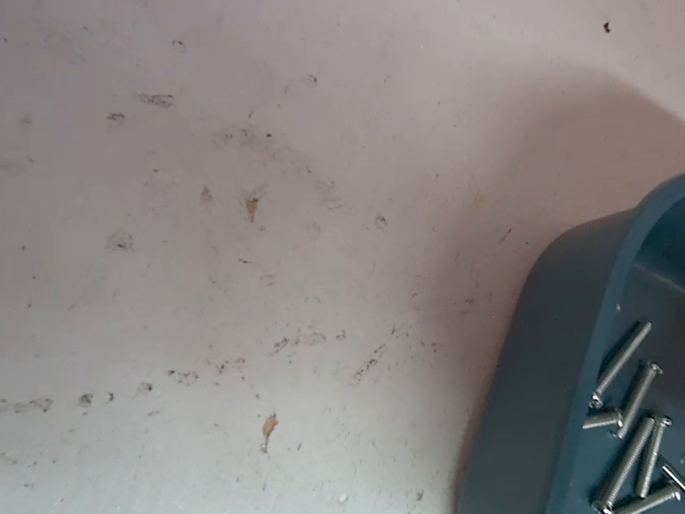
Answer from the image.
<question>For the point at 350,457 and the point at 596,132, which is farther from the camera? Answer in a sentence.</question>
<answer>Of the point at 350,457 and the point at 596,132, the more remote from the camera is the point at 596,132.</answer>
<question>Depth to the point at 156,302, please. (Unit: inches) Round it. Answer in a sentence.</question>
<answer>The camera sees the point at 156,302 at a depth of 7 in.</answer>
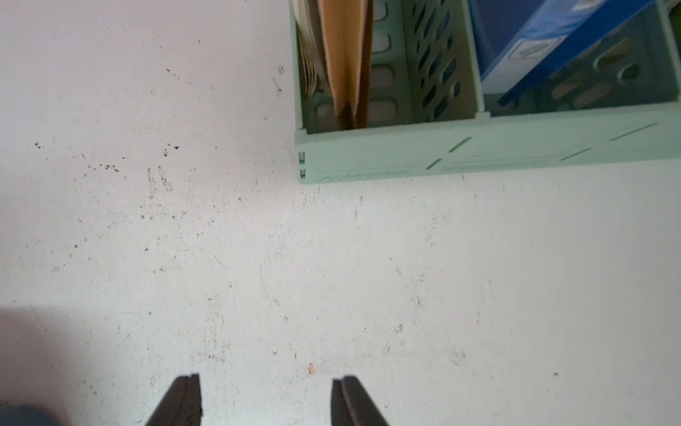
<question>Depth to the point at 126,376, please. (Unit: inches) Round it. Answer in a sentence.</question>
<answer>The camera sees the point at 126,376 at a depth of 9 in.</answer>
